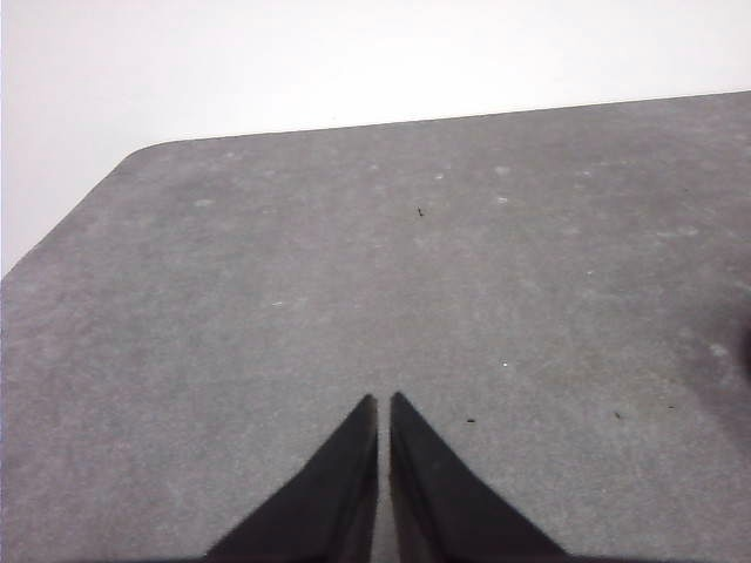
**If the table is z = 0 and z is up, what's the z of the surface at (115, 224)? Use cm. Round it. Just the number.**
0

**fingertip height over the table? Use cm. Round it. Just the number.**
12

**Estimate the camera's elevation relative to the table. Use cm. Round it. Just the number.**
21

